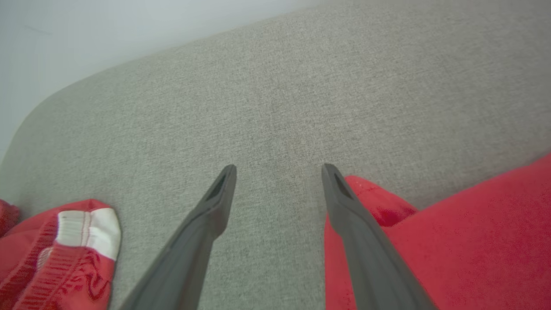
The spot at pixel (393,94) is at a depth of 6.2 inches.
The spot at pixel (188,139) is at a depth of 7.0 inches.
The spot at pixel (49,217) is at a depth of 5.7 inches.
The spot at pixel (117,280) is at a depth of 5.6 inches.
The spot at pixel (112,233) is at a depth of 5.8 inches.
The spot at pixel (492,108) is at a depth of 5.5 inches.
